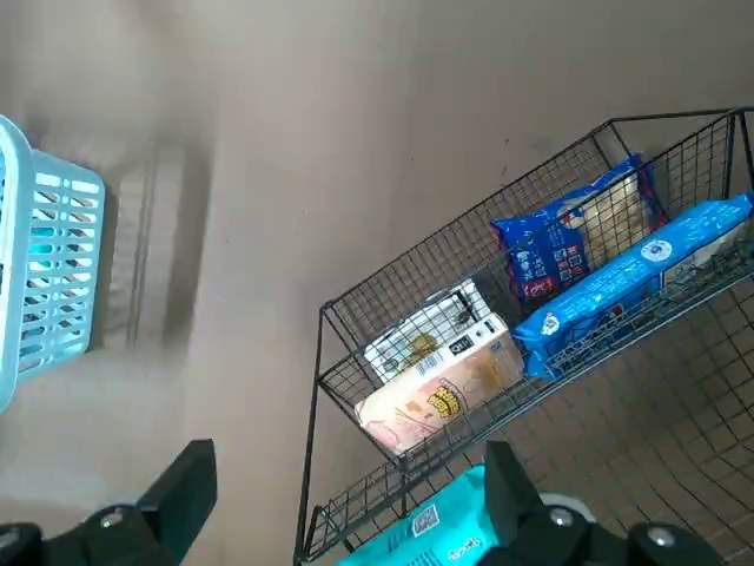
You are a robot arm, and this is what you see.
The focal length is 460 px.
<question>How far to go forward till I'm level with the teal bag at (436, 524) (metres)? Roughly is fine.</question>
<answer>approx. 0.07 m</answer>
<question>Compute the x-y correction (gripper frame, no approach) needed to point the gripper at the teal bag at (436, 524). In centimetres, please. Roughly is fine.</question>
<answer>4 cm right; 7 cm down</answer>
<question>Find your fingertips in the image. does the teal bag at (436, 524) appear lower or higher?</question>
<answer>lower</answer>
